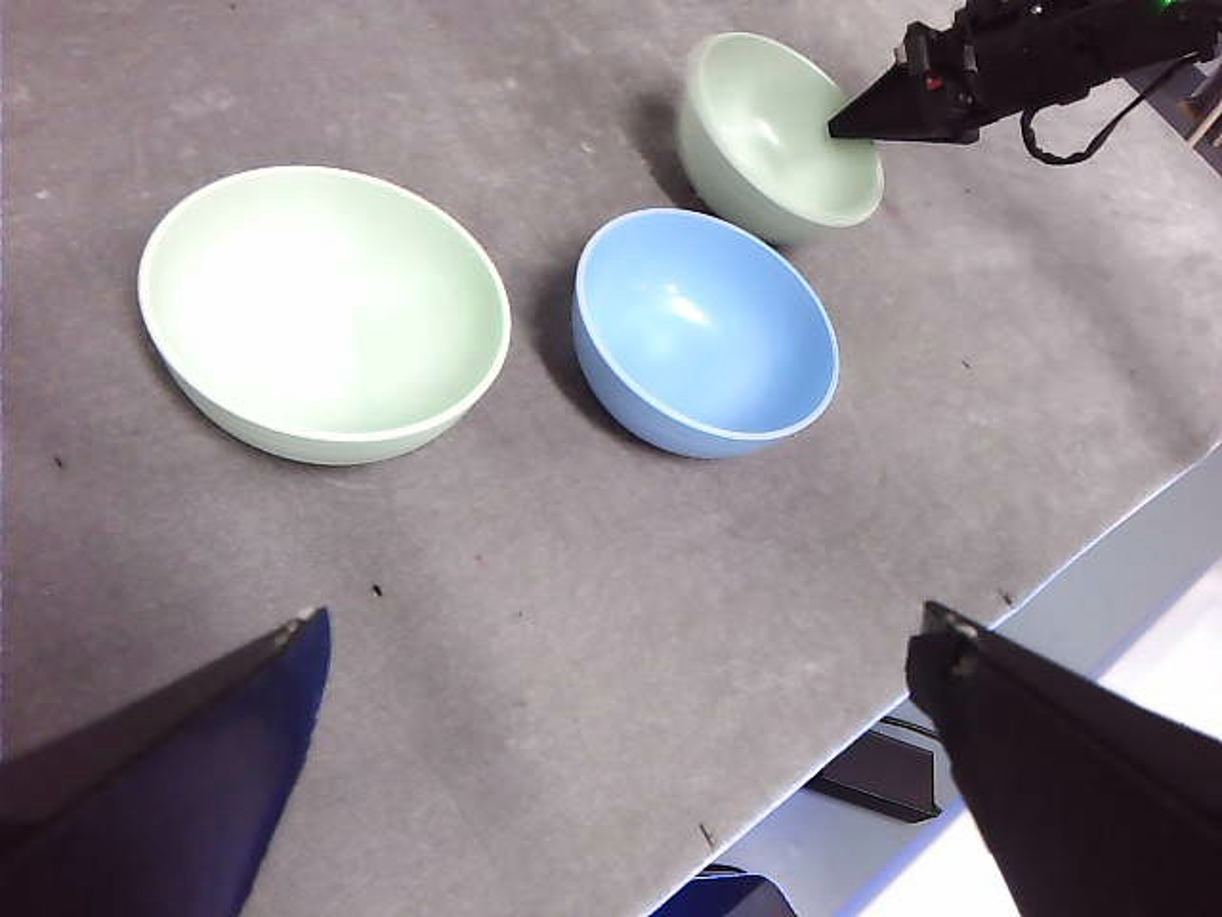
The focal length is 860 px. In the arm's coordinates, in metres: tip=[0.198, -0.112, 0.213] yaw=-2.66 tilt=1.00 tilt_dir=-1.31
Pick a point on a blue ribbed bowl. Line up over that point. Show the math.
Blue ribbed bowl: pixel (707, 329)
Where the gripper would land: (426, 873)
Offset right in the picture ≈ 0.117 m
Offset up in the picture ≈ 0.276 m
Picture right, in the arm's axes = (cos(yaw), sin(yaw)) = (cos(-2.66), sin(-2.66)) = (-0.886, -0.463)
Picture up, in the arm's axes = (-sin(yaw), cos(yaw)) = (0.463, -0.886)
Move = offset right · picture right + offset up · picture up = 0.117 · (-0.886, -0.463) + 0.276 · (0.463, -0.886) = (0.024, -0.299) m
Target = tip + move = (0.198, -0.112) + (0.024, -0.299) = (0.222, -0.411) m
Distance to move = √(0.024² + (-0.299)²) = 0.300 m
Lined up before the move (within 0.02 m)? 0.300 ≥ 0.02, so no
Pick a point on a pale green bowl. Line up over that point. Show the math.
Pale green bowl: pixel (323, 304)
Where the gripper would land: (426, 873)
Offset right in the picture ≈ -0.077 m
Offset up in the picture ≈ 0.231 m
Picture right, in the arm's axes = (cos(yaw), sin(yaw)) = (cos(-2.66), sin(-2.66)) = (-0.886, -0.463)
Picture up, in the arm's axes = (-sin(yaw), cos(yaw)) = (0.463, -0.886)
Move = offset right · picture right + offset up · picture up = -0.077 · (-0.886, -0.463) + 0.231 · (0.463, -0.886) = (0.175, -0.169) m
Target = tip + move = (0.198, -0.112) + (0.175, -0.169) = (0.373, -0.281) m
Distance to move = √(0.175² + (-0.169)²) = 0.243 m
Lined up before the move (within 0.02 m)? 0.243 ≥ 0.02, so no
